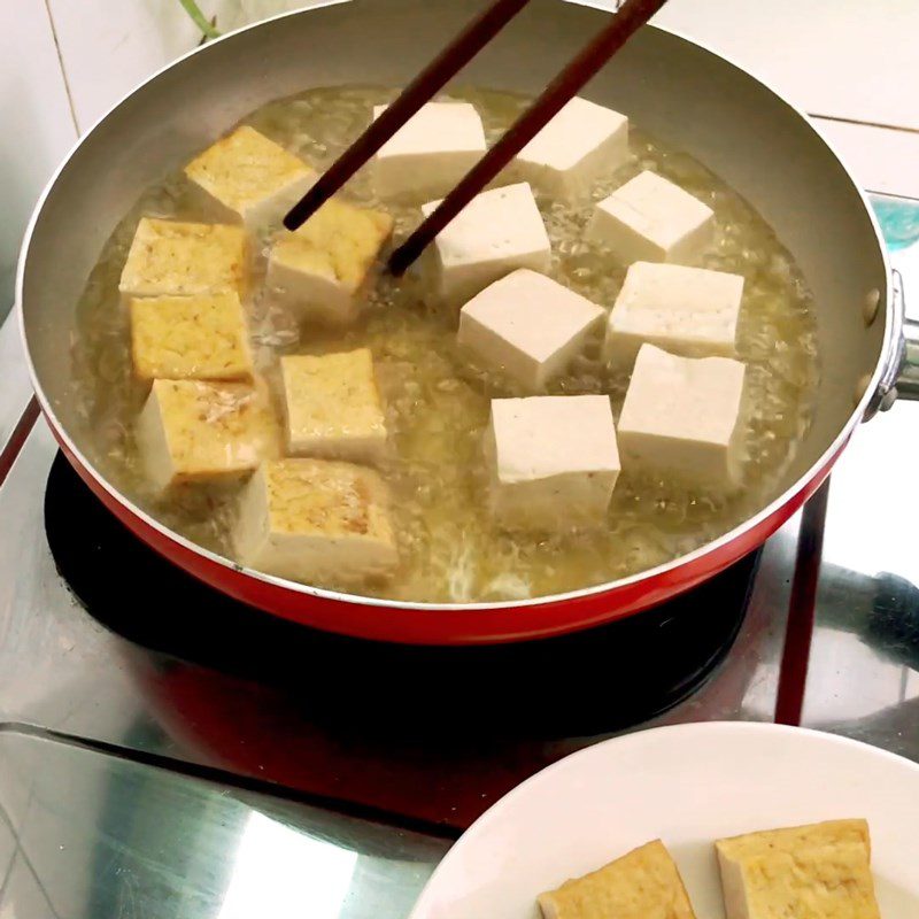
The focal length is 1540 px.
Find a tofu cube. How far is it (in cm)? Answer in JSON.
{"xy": [316, 523], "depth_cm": 46.0}
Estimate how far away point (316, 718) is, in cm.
49.4
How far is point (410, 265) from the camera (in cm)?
55.2
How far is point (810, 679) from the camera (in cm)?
51.2
